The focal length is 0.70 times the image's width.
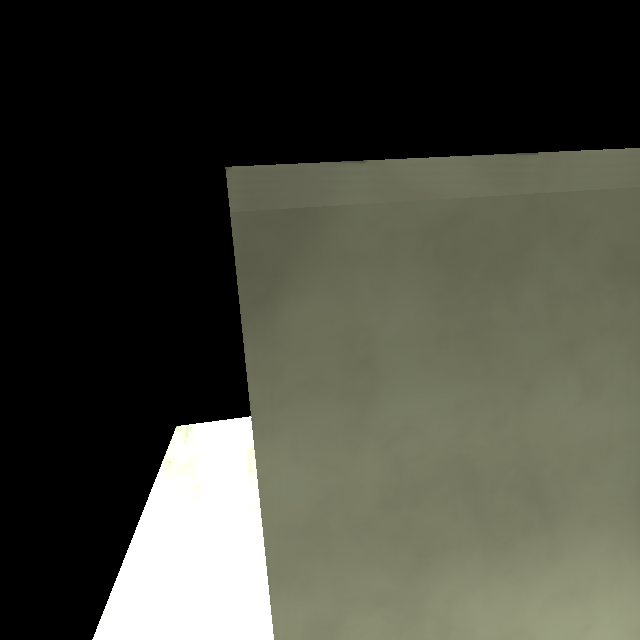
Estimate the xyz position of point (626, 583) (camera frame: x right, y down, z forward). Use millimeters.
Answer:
(932, 801, 1374)

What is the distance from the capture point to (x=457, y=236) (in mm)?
1134

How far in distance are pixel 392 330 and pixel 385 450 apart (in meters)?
0.317

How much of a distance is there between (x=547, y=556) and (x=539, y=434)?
0.378 m

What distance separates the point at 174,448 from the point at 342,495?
18.315 ft

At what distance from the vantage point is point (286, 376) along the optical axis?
3.639ft

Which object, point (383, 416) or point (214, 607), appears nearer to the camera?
point (383, 416)

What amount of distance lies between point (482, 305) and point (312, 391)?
19.36 inches

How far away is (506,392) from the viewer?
3.992 feet

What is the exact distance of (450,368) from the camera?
3.870 ft

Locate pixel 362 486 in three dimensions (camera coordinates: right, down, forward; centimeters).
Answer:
(11.1, 43.6, 118.3)

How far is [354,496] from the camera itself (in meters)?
1.183

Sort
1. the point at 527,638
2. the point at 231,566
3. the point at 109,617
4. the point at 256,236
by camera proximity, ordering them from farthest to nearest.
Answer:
1. the point at 231,566
2. the point at 109,617
3. the point at 527,638
4. the point at 256,236

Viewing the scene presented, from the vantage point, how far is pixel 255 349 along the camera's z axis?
1.087 m

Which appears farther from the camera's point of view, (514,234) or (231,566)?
(231,566)

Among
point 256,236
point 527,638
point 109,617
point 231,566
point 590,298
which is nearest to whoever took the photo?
point 256,236

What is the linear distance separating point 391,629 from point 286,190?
121.2 centimetres

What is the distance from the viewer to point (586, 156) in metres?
1.162

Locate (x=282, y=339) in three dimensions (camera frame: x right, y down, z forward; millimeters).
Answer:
(-91, 47, 1095)

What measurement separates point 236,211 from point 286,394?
453mm

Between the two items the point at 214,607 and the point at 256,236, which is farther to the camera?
the point at 214,607

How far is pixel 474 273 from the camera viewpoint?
1155 mm

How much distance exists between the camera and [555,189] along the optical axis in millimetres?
1161
